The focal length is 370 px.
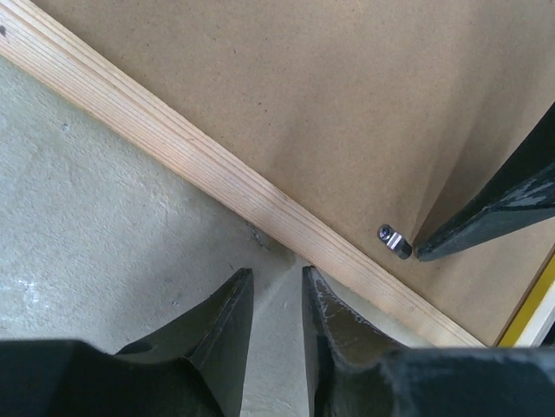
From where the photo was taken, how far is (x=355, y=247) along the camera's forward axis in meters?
0.157

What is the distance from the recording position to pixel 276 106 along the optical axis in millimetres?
135

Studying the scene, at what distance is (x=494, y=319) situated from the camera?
20.3 cm

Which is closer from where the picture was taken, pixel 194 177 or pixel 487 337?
pixel 194 177

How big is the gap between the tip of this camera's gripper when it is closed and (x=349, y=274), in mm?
29

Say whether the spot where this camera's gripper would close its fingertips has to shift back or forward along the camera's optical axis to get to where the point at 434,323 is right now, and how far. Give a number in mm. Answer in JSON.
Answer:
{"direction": "forward", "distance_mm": 28}

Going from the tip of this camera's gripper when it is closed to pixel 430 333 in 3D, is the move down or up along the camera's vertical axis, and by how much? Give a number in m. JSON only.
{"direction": "down", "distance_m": 0.034}

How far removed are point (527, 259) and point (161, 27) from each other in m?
0.217

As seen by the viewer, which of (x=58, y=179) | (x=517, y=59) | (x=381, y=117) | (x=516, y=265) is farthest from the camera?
(x=516, y=265)

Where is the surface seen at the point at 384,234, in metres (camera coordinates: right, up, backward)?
(0.047, -0.011, -0.162)

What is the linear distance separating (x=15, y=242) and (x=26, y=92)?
0.046 m

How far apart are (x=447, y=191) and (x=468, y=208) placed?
0.107 ft

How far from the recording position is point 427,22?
15.0 centimetres

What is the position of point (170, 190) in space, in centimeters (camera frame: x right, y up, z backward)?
(-3.8, 0.6, -13.4)

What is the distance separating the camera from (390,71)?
149 millimetres

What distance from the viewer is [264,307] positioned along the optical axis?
158 mm

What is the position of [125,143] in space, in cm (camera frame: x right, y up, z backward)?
(-5.0, 2.1, -12.5)

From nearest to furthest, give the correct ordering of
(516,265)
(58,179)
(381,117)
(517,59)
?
(58,179), (381,117), (517,59), (516,265)

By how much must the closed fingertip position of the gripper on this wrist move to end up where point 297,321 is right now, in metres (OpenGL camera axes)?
(0.008, -0.024, -0.017)

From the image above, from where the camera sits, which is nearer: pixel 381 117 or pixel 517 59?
pixel 381 117

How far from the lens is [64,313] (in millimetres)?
129

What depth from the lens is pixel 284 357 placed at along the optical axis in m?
0.167

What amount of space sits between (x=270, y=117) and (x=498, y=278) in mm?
157

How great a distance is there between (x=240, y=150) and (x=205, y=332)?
0.229ft

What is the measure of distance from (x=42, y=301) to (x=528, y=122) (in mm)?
225

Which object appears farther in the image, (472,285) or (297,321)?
(472,285)

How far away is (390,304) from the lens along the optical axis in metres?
0.162
